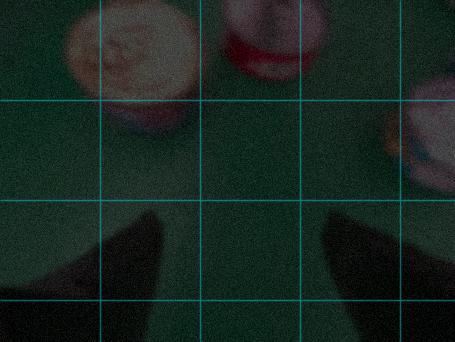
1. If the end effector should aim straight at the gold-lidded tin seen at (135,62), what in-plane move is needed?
59 mm to the left / 56 mm up
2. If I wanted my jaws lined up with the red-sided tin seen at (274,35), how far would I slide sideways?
35 mm to the right
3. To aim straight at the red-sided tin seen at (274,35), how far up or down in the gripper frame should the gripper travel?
75 mm up
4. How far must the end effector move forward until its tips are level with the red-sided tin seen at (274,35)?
155 mm
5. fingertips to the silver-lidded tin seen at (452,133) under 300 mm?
yes
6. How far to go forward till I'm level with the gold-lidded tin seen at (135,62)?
104 mm
